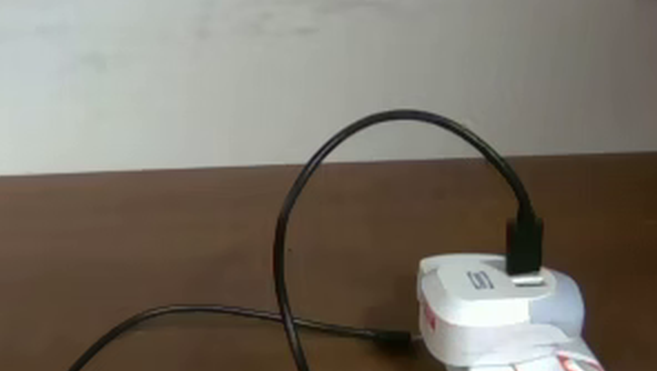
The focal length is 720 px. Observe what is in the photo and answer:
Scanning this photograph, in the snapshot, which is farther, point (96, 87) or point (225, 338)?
point (96, 87)

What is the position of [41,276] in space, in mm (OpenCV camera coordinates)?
(-191, 60, 454)

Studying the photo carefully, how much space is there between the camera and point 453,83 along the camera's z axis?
24.89 inches

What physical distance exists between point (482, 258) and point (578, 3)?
0.321m

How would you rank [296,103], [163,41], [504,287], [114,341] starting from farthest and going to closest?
[296,103] > [163,41] > [114,341] > [504,287]

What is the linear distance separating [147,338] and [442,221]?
0.246 meters

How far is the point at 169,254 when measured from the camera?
1.607 ft

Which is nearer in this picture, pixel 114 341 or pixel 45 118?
pixel 114 341

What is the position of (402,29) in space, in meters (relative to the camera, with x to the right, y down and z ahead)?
(0.054, -0.122, 0.607)

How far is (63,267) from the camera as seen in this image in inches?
18.39

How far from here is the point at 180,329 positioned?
41.2 cm

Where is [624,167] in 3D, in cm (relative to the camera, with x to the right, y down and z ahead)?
(23.5, -1.2, 65.4)

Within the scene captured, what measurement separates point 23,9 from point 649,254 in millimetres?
483

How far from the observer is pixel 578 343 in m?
0.369

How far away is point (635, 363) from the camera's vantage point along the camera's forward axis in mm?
410

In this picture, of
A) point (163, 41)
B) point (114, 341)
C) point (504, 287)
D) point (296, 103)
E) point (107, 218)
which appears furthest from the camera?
point (296, 103)

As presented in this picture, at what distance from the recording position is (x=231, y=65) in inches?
23.38

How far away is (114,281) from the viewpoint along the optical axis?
0.456 m

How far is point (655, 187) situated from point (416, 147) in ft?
0.592

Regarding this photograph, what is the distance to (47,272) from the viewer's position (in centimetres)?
46.0

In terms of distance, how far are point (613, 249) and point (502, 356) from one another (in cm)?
20.5

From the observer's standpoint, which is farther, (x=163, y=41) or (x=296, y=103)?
(x=296, y=103)

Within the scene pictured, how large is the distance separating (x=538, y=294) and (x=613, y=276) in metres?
0.151
